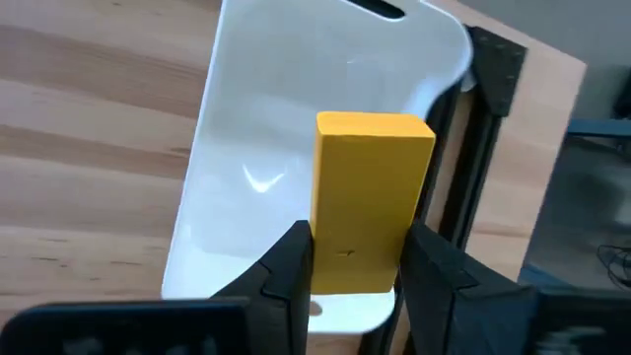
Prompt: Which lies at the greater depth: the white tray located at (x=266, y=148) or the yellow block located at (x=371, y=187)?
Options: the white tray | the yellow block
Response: the white tray

